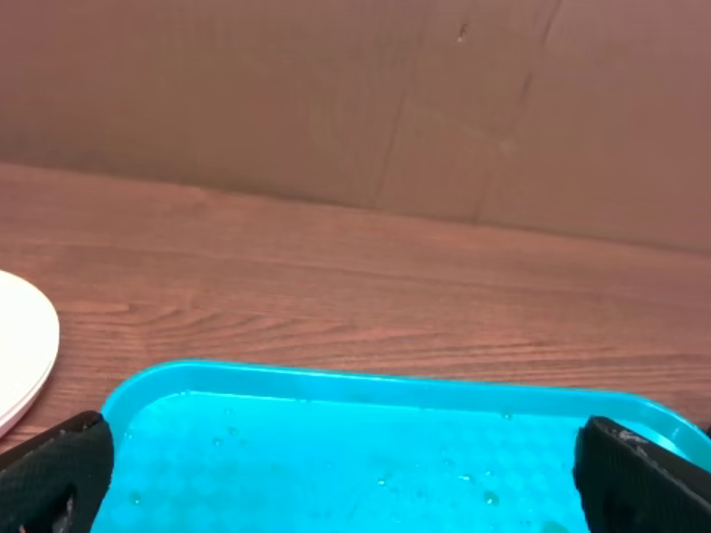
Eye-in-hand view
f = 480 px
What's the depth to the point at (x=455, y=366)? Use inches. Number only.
15.4
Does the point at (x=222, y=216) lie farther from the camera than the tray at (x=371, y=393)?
yes
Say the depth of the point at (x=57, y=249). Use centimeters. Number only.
41.7
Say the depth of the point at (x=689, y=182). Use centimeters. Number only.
67.7
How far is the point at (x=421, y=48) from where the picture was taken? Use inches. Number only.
20.9
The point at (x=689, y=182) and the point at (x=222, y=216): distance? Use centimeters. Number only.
63.4
